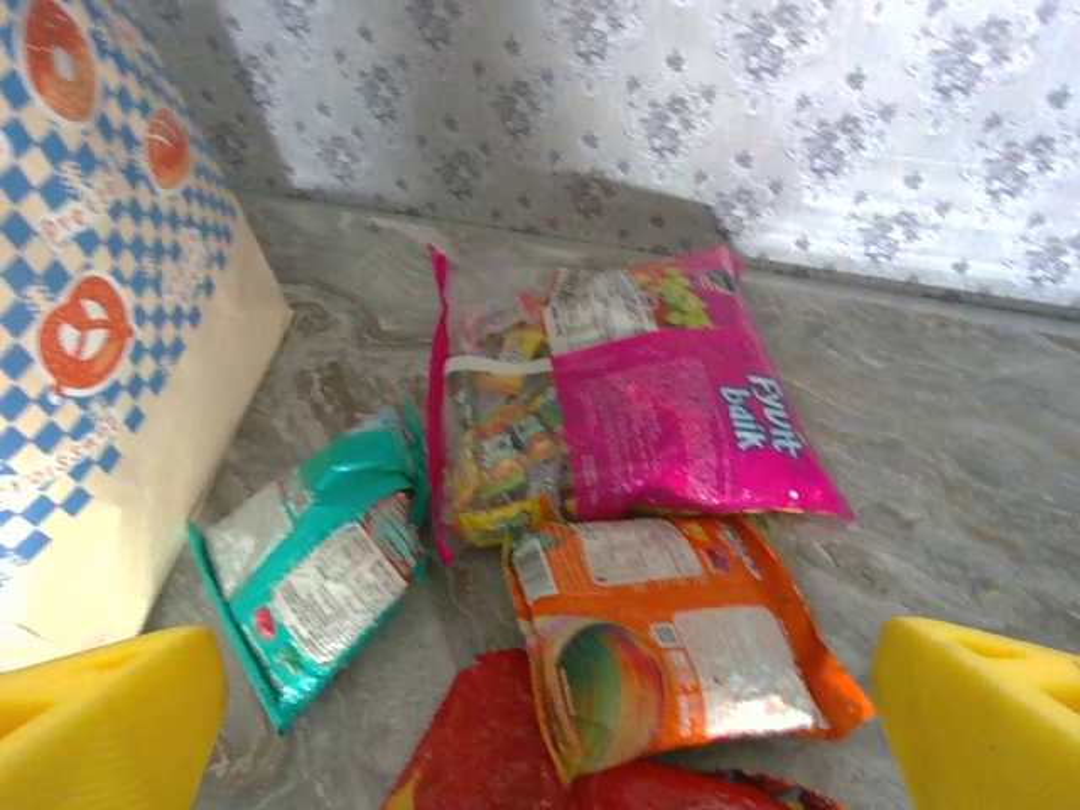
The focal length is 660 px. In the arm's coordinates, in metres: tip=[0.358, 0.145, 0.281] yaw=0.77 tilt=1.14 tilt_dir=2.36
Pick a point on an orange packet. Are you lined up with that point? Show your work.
Orange packet: at (675, 650)
Where the gripper would land if lowered straight down: below the picture
Offset right in the picture ~ 0.047 m
Offset up in the picture ~ 0.073 m
Picture right, in the arm's axes = (cos(yaw), sin(yaw)) = (cos(0.77), sin(0.77)) = (0.718, 0.696)
Picture up, in the arm's axes = (-sin(yaw), cos(yaw)) = (-0.696, 0.718)
Move = offset right * picture right + offset up * picture up = 0.047 * (0.718, 0.696) + 0.073 * (-0.696, 0.718) = (-0.017, 0.085) m
New position = tip + move = (0.358, 0.145) + (-0.017, 0.085) = (0.341, 0.230) m
Distance to move = sqrt((-0.017)**2 + 0.085**2) = 0.087 m
Lined up (within 0.02 m)? 0.087 >= 0.02, so no
